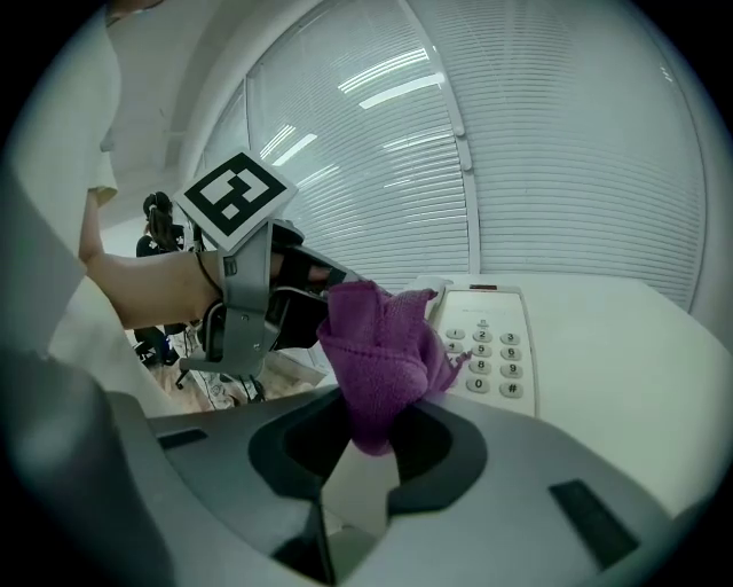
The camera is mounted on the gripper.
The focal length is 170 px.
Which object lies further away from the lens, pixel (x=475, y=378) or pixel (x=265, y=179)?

pixel (x=475, y=378)

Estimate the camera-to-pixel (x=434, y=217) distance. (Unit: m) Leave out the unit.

0.53

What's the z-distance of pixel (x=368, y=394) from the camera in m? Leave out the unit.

0.08

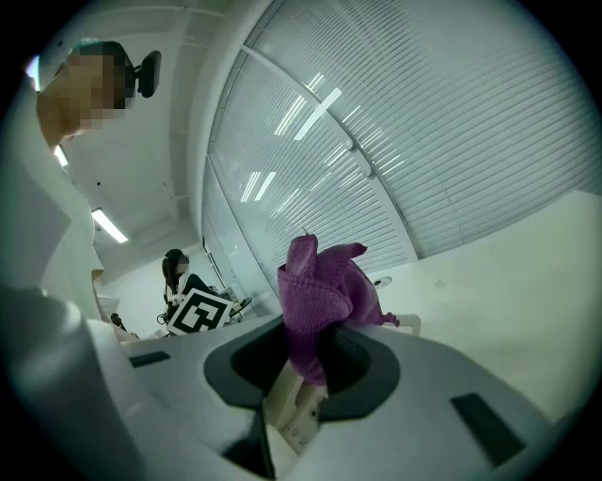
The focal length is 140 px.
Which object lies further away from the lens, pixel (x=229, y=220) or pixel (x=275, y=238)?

pixel (x=229, y=220)

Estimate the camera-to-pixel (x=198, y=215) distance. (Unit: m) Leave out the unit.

2.71

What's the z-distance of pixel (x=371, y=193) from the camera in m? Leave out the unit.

0.46

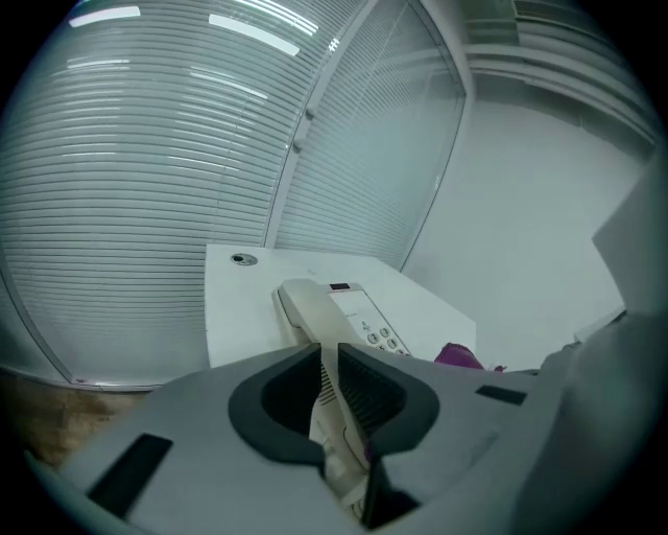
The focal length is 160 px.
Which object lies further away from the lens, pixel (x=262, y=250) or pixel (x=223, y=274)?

pixel (x=262, y=250)

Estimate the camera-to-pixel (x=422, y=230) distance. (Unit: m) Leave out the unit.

1.18

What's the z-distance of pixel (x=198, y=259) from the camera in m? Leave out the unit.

0.38

